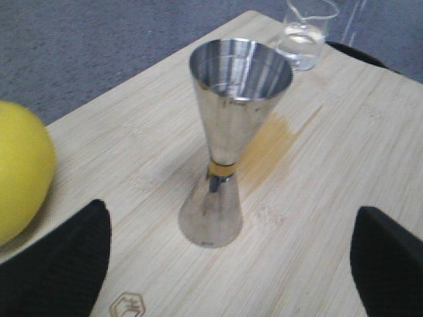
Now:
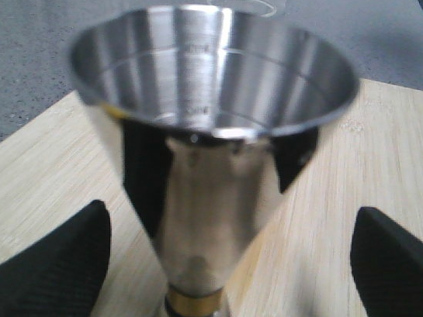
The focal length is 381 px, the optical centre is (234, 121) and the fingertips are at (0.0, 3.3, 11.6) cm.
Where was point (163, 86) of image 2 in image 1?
[222, 71]
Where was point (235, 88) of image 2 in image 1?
[251, 76]
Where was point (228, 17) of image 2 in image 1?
[253, 45]
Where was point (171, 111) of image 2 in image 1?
[223, 82]
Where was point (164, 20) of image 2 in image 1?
[226, 43]
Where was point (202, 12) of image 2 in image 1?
[242, 41]
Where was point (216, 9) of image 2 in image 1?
[248, 41]
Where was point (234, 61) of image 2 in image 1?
[253, 64]
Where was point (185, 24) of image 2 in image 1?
[235, 46]
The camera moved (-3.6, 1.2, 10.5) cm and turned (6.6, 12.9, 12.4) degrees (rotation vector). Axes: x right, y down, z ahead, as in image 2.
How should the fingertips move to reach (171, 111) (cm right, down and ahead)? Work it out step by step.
Same point in image 1: (223, 82)
Lens distortion: small, but the point shifts too little to triangulate reliably
Estimated depth ≈ 11.3 cm
Right of the camera = (x - centre x) · depth / focal length = (171 - 234) · 11.3 / 381 = -1.9 cm
Down from the camera = (y - centre y) · depth / focal length = (111 - 121) · 11.3 / 381 = -0.3 cm
Offset = (right, down, depth) - fingertips = (-1.9, -0.3, 11.3) - (0.0, 3.3, 11.6) = (-1.9, -3.6, -0.3) cm
Would closing now pinch that exact spot? no
